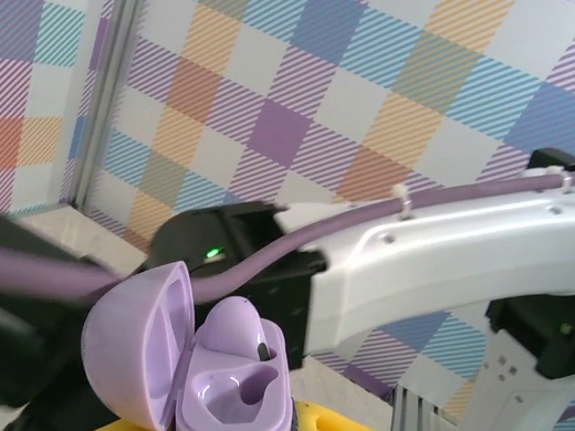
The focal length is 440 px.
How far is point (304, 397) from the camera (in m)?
0.655
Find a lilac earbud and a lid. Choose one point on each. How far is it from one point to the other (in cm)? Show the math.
Lilac earbud: pixel (233, 332), depth ≈ 8.7 cm
Lid: pixel (138, 330), depth ≈ 6.8 cm
Difference across the image ≈ 1.5 cm
Depth difference = 8.7 - 6.8 = 1.9 cm
Straight-line distance = √(difference across the image² + depth difference²) = √(1.5² + 1.9²) = 2.4 cm
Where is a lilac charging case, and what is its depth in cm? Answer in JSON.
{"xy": [217, 380], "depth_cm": 7.9}
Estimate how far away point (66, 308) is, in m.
0.169
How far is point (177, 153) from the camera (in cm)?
82.6
